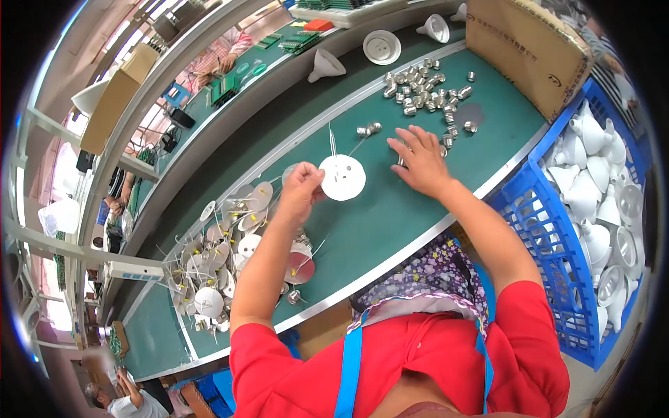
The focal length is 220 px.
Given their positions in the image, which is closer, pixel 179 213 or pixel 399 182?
pixel 399 182

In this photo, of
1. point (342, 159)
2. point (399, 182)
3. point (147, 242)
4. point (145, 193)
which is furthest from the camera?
point (145, 193)

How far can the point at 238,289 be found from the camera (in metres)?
0.299

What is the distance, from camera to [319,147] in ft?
1.734

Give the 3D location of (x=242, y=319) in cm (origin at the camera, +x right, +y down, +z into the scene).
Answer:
(-13.9, 15.4, 27.8)

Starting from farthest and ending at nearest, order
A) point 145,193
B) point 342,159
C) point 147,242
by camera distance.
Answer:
point 145,193 → point 147,242 → point 342,159

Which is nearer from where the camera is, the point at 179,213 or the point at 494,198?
the point at 494,198

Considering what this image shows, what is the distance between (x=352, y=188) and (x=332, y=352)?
24.9 centimetres

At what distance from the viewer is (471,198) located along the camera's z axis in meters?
0.305

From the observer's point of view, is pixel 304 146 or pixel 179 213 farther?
pixel 179 213

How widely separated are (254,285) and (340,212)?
241 mm

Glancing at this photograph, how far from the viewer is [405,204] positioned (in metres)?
0.440

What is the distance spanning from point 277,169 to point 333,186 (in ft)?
0.819

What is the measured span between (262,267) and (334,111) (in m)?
0.437

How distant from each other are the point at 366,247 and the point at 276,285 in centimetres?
20.5

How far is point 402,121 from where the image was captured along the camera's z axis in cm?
46.8

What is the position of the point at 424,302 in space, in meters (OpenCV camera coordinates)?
(0.135, 0.125, 0.282)

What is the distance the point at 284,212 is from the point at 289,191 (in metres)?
0.035

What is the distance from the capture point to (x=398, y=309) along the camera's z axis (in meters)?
0.299

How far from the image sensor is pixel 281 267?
0.337m

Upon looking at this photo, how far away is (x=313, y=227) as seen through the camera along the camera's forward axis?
46.9cm

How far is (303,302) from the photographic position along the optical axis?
0.429 meters

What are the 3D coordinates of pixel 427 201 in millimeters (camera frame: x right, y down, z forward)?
(204, -38, 435)
